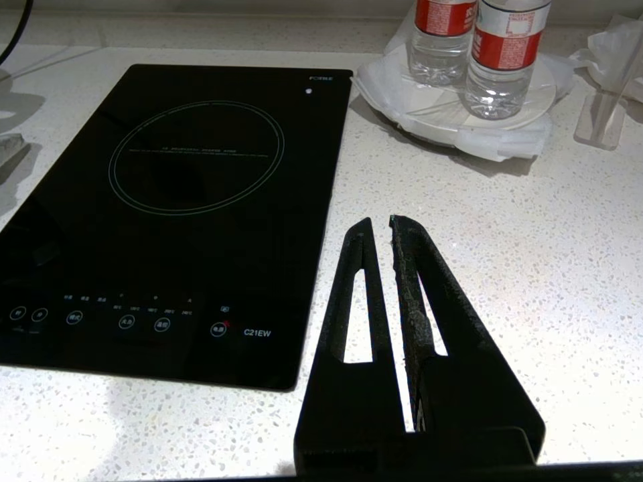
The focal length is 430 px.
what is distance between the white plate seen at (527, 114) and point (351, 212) roughly 219mm
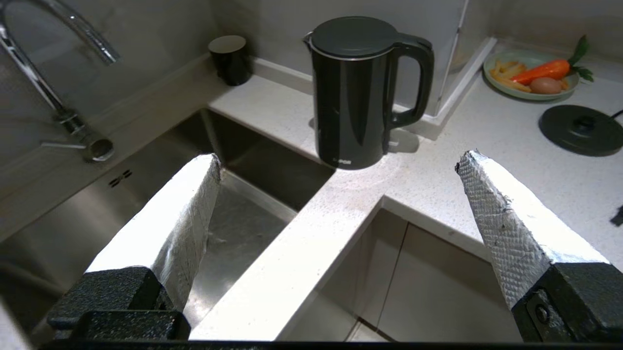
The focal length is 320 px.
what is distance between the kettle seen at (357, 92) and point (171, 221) roughly 433mm
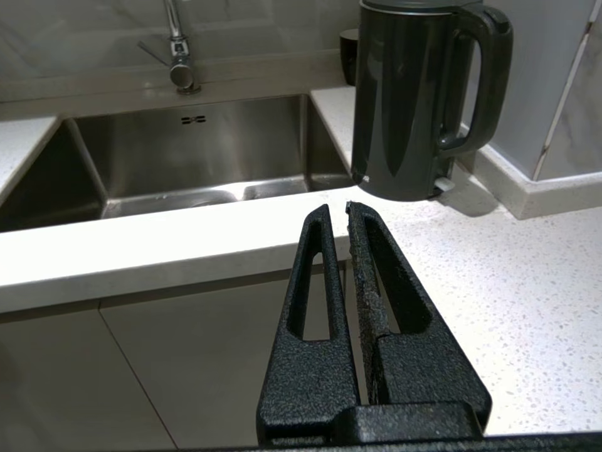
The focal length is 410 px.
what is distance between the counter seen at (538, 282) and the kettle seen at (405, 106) roughly 229mm
